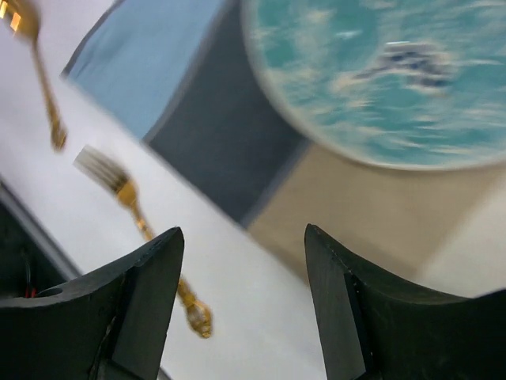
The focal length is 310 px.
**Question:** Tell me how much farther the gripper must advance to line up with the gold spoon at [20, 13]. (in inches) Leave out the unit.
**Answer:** 11.5

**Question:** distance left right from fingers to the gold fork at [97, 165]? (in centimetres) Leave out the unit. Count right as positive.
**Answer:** -15.5

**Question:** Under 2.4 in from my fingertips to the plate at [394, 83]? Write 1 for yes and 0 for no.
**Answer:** 0

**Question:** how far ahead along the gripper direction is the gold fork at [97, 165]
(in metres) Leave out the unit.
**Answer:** 0.145

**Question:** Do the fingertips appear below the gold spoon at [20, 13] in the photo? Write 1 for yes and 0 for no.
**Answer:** 1

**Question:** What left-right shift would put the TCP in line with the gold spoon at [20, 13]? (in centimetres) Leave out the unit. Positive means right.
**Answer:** -25.3

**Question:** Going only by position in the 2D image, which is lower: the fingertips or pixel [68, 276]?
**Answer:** pixel [68, 276]

